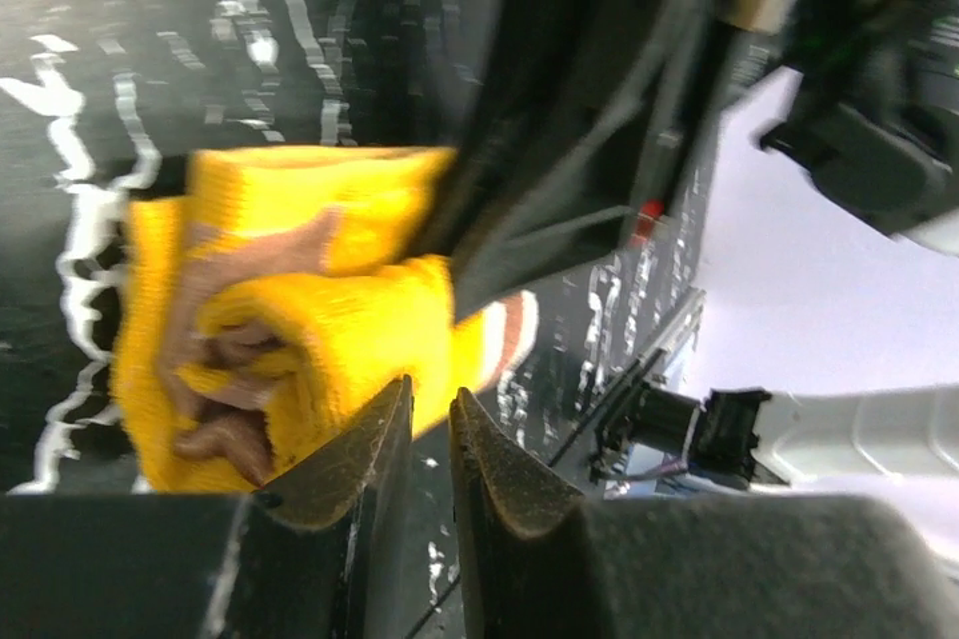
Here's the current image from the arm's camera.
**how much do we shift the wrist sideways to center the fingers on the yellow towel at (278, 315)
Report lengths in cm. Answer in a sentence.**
The horizontal offset in the image from the tool tip to the yellow towel at (278, 315) is 3.5 cm to the left.

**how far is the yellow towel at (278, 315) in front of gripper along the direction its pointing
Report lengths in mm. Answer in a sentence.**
The forward distance from the fingertips along the gripper's pointing direction to the yellow towel at (278, 315) is 6 mm.

